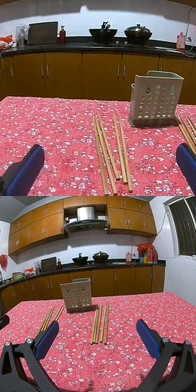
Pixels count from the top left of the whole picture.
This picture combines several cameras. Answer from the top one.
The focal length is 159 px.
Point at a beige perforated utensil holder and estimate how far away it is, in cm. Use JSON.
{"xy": [154, 101], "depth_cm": 40.9}
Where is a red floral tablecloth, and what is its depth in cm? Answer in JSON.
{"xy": [21, 127], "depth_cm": 38.4}
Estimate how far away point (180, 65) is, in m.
1.545
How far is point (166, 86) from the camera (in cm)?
39.0
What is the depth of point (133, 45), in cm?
160.0
